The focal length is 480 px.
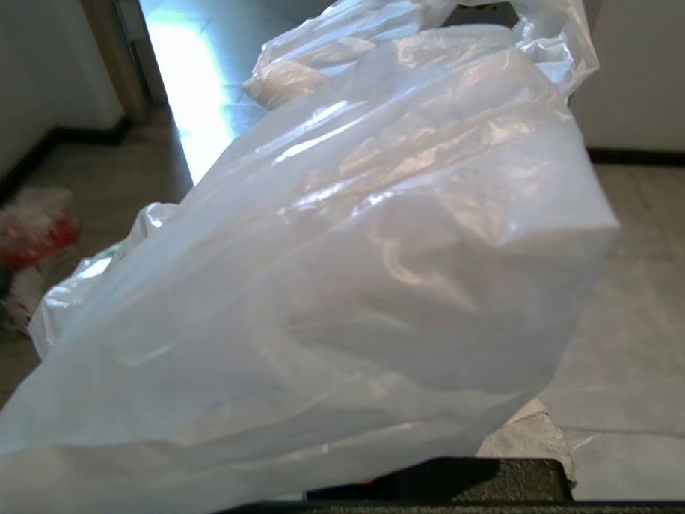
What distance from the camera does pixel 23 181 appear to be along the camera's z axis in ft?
4.232

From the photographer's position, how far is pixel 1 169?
1226 mm

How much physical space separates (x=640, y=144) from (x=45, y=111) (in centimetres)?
160.7

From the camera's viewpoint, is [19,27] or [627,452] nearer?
[627,452]

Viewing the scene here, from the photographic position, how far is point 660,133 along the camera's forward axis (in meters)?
1.202

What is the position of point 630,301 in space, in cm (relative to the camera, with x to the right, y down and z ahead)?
(57.6, 8.9, 93.0)

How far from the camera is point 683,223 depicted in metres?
1.086

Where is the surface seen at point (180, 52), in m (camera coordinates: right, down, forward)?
(-0.614, -0.780, 1.871)

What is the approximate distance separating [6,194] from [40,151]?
0.172 m

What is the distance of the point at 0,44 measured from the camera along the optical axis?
1.200m

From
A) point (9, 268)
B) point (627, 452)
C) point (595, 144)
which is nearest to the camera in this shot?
point (627, 452)

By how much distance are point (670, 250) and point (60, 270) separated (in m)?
1.328

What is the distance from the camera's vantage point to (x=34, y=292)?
38.97 inches

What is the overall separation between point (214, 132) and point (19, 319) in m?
0.737

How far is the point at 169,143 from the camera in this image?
140.5 centimetres

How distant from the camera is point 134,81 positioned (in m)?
1.418

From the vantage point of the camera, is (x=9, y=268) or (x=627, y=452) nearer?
(x=627, y=452)
